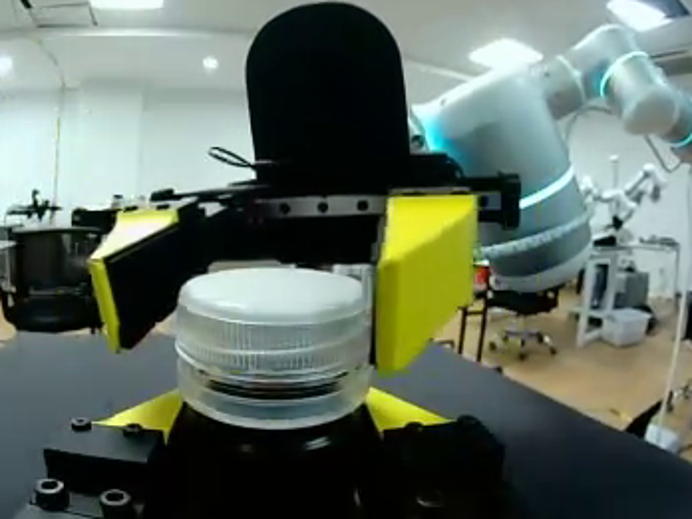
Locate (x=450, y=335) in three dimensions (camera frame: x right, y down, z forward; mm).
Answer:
(858, 612, 3325)

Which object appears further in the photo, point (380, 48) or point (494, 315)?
point (494, 315)

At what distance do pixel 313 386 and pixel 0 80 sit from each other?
193.45 inches

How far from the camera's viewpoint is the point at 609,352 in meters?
2.98

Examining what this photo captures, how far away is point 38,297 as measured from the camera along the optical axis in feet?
5.29

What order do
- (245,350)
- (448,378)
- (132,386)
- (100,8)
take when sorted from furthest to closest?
(100,8) > (448,378) > (132,386) > (245,350)

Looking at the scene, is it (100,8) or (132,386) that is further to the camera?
(100,8)

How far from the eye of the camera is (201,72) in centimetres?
371.9

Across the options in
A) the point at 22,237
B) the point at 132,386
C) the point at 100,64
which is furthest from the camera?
the point at 100,64

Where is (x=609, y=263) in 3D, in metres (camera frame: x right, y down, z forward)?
(2.451, 0.087, 3.343)

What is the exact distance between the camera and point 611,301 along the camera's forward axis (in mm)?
3359

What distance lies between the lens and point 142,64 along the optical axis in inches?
131.11

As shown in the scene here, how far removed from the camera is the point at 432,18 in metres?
2.90

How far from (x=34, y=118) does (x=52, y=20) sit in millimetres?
1666

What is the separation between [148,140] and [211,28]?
160.7cm

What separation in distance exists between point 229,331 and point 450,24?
140.89 inches

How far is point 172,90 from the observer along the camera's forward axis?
4000 mm

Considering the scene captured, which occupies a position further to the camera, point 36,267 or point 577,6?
point 577,6

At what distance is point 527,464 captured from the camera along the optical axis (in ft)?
1.13

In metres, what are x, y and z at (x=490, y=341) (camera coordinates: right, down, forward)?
(1.235, 0.692, 3.392)

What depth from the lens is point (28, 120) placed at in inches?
133.81

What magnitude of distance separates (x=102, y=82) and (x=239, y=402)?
4.76 m

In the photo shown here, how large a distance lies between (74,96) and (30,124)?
23.22 inches
